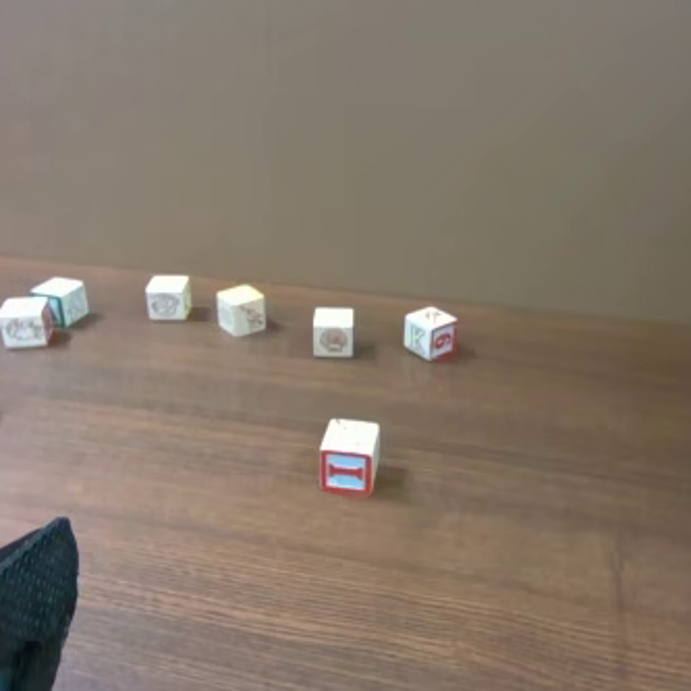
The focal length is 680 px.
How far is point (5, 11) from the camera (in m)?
0.59
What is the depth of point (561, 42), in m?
0.53
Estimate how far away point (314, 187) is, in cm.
61.3
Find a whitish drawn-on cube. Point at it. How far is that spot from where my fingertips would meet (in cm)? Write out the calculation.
Where the fingertips would meet: pixel (401, 562), depth ≈ 9.5 cm
Whitish drawn-on cube: pixel (351, 443), depth ≈ 38.0 cm
Ahead = object depth − fingertip depth = 38.0 − 9.5 = 28.5 cm
Right of the fingertips ≈ -2.8 cm
Down from the fingertips ≈ 3.7 cm
Total distance = √(ahead² + right² + down²) = √(28.5² + (-2.8)² + 3.7²) = 28.9 cm
